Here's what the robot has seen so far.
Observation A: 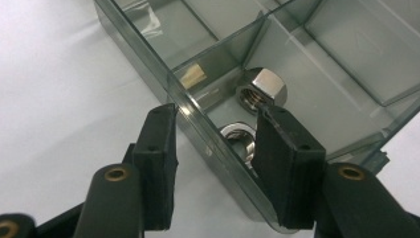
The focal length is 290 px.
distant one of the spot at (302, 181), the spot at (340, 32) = the spot at (340, 32)
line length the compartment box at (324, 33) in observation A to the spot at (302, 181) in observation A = 5 inches
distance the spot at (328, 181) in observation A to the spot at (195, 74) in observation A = 3 inches
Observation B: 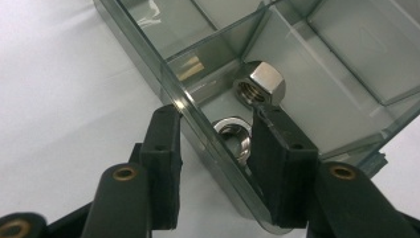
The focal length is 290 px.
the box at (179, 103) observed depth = 4 inches
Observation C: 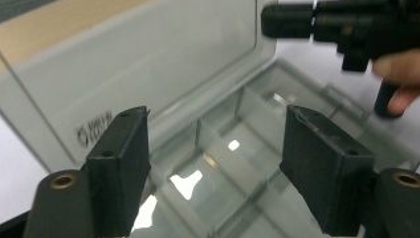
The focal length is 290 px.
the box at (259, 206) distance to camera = 9 inches
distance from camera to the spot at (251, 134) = 10 inches
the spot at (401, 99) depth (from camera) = 8 inches
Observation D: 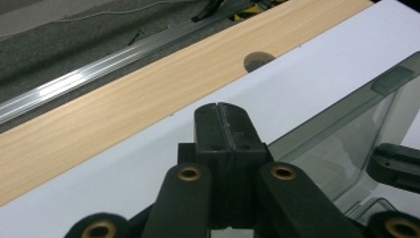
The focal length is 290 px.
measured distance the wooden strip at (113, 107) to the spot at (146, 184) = 5 inches
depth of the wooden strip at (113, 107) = 14 inches
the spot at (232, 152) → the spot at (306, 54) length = 13 inches
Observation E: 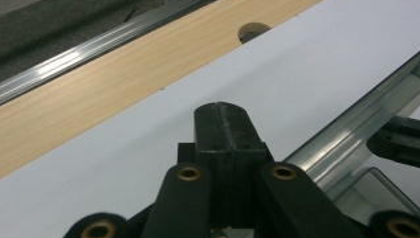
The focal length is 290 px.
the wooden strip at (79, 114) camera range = 12 inches
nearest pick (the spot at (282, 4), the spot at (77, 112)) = the spot at (77, 112)
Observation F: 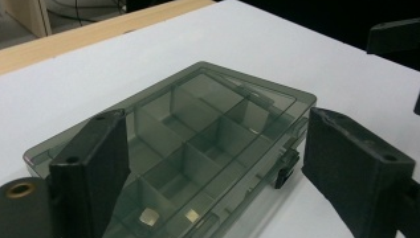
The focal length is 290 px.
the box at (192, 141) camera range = 10 inches
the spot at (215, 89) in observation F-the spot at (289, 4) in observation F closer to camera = the spot at (215, 89) in observation F
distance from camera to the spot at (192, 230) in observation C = 8 inches
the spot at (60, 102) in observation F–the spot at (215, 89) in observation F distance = 7 inches
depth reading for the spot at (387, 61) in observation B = 5 inches
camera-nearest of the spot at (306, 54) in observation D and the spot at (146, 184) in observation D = the spot at (146, 184) in observation D
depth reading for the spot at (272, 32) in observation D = 17 inches
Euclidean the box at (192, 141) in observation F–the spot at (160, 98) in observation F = 3 inches
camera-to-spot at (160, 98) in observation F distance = 11 inches
